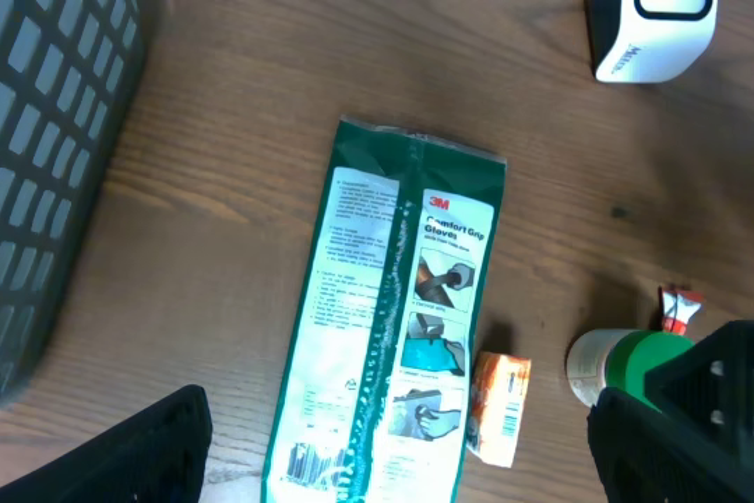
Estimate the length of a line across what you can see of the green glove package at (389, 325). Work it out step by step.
Actual size ≈ 12.8 cm
Edge pixels: (300, 309), (471, 340)
Apparent size = √((471 − 300)² + (340 − 309)²) = 174 px
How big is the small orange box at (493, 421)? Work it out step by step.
Actual size ≈ 7.5 cm
Edge pixels: (486, 462), (505, 355)
Apparent size = √((505 − 486)² + (462 − 355)²) = 109 px
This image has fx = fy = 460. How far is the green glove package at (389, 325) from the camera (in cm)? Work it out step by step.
Distance from the camera = focal length × actual size ÷ apparent size = 460 × 12.8 ÷ 174 = 33.8 cm
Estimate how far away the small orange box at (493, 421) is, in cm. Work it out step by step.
Distance from the camera = focal length × actual size ÷ apparent size = 460 × 7.5 ÷ 109 = 31.7 cm
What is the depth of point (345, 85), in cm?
39.6
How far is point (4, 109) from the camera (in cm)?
21.9
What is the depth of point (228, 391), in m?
0.345
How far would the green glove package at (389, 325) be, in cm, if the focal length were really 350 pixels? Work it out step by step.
Distance from the camera = focal length × actual size ÷ apparent size = 350 × 12.8 ÷ 174 = 25.7 cm
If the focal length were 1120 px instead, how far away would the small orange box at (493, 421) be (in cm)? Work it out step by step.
Distance from the camera = focal length × actual size ÷ apparent size = 1120 × 7.5 ÷ 109 = 77.1 cm
